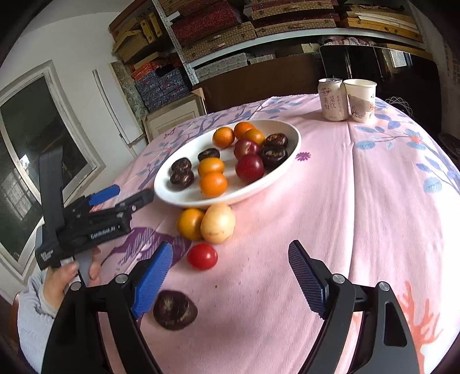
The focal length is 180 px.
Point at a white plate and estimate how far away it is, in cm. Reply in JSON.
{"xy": [290, 135], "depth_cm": 27.0}
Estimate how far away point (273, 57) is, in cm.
89.2
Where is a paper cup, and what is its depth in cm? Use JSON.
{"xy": [361, 99], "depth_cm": 23.3}
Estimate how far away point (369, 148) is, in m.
0.207
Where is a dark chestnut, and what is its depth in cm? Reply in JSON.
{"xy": [174, 309], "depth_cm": 12.7}
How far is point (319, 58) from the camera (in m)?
0.726
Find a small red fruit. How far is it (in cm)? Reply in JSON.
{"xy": [202, 256], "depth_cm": 16.2}
